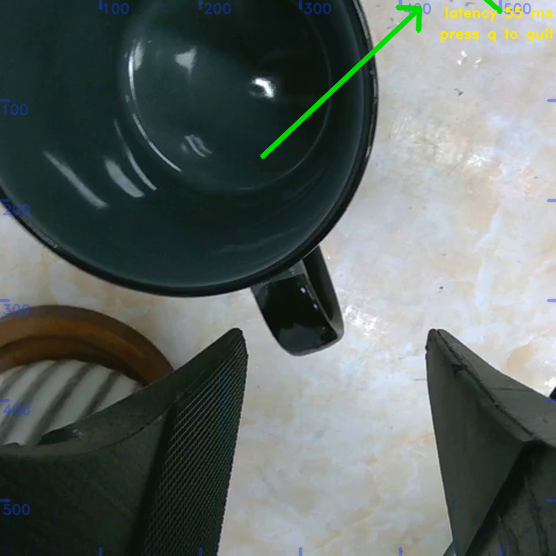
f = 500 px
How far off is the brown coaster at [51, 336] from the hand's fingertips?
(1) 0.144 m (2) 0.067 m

1

